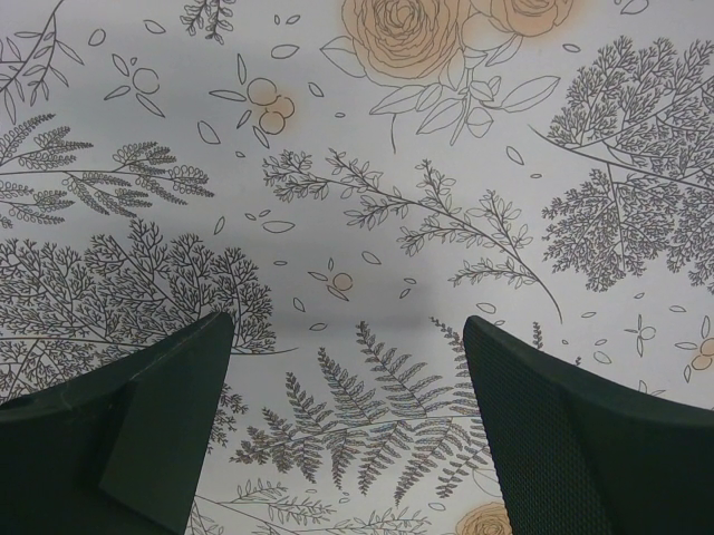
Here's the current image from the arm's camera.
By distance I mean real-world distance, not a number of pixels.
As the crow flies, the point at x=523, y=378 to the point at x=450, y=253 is 7 centimeters.
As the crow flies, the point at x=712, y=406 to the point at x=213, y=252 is 23 centimeters.
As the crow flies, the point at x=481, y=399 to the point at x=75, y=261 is 15 centimeters.
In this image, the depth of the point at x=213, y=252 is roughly 16 centimeters.
